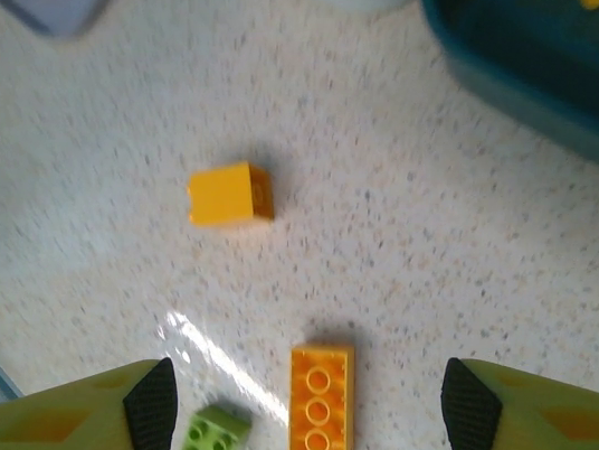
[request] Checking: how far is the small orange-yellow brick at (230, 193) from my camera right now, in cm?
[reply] 24.7 cm.
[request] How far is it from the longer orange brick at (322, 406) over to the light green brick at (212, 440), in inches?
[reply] 2.7 in.
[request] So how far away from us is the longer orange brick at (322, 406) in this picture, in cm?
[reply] 23.0 cm.
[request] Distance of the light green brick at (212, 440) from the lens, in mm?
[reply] 246 mm.
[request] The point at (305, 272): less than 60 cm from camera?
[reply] Yes.
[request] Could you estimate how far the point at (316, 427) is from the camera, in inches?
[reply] 9.0 in.
